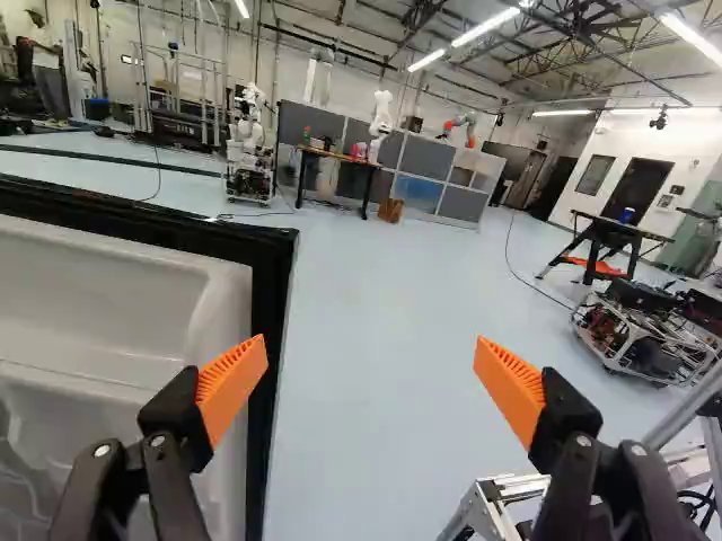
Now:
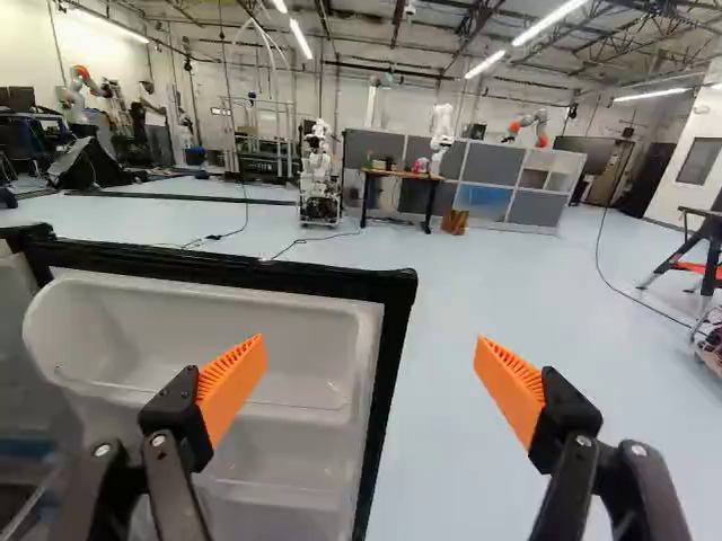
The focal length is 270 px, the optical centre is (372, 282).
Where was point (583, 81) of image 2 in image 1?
[510, 93]
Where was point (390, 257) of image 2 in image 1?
[324, 239]
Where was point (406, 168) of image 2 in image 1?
[345, 151]
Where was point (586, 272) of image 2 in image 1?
[498, 263]
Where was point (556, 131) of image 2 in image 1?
[485, 135]
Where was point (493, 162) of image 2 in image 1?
[427, 156]
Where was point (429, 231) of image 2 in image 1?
[365, 217]
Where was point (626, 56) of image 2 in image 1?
[547, 75]
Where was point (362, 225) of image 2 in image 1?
[297, 206]
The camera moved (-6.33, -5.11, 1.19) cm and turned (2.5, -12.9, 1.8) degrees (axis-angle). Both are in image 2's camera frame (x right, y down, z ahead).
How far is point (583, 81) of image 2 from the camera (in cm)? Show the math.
Match in image 1: (510, 93)
Lens distortion: small
Without the rotation = (510, 93) rotated by (-2.5, 12.9, -1.8) degrees = (585, 77)
Disparity in y = 77 - 81 = -4 px, too small to triangulate
Estimated depth: about 634.6 cm
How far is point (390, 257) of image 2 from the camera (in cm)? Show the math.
Match in image 1: (324, 239)
Lens distortion: small
Without the rotation = (324, 239) rotated by (-2.5, 12.9, -1.8) degrees = (384, 252)
Disparity in x = 384 - 390 = -6 px, too small to triangulate
Estimated depth: about 274.8 cm
